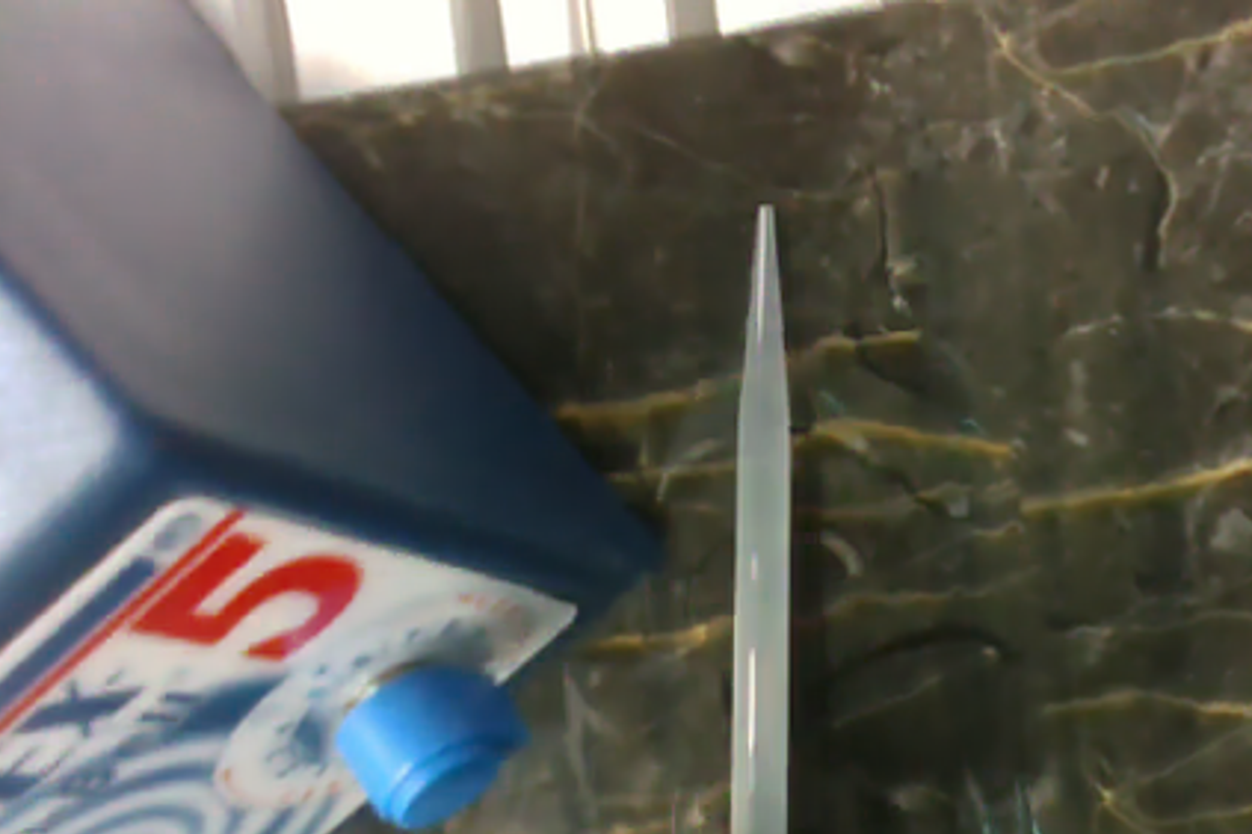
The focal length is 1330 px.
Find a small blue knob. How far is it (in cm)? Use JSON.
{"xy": [430, 737], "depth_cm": 18.6}
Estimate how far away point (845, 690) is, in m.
0.265
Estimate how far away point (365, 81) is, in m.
0.252
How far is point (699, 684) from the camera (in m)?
0.266
